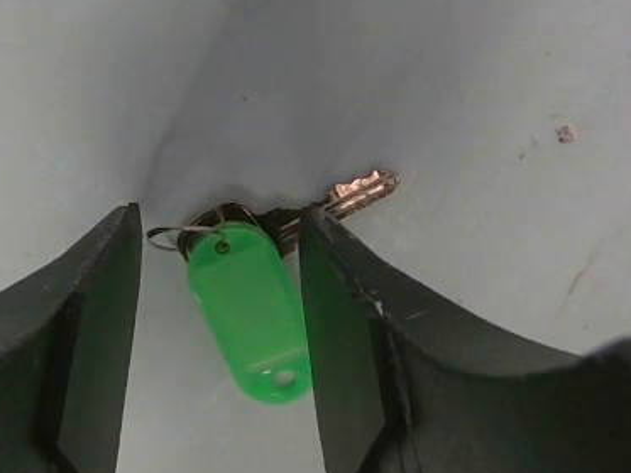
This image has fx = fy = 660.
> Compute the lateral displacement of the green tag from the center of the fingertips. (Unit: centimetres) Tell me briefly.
0.4 cm right.
